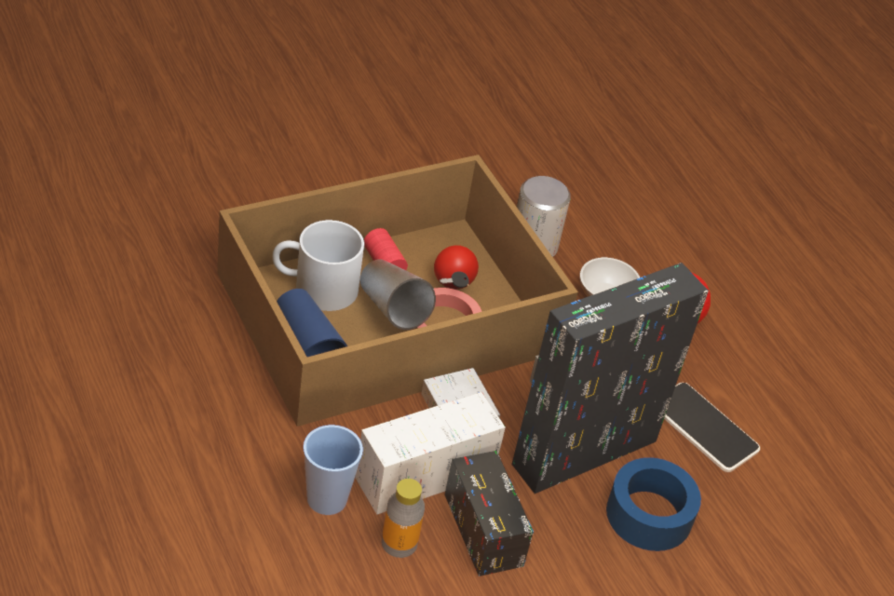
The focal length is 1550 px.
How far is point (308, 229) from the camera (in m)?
2.15
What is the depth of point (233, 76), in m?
2.52
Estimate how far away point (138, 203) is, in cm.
227.7
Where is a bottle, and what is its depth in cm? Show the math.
Position in the image: (403, 520)
Edge pixels: (385, 515), (422, 521)
Apparent size = √((422 − 385)² + (521 − 515)²) = 37 px
Real size ≈ 4.4 cm
Depth = focal length × real size / apparent size = 1550 × 4.4 / 37 = 184.3 cm
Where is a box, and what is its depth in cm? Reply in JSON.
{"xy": [606, 375], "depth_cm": 188.0}
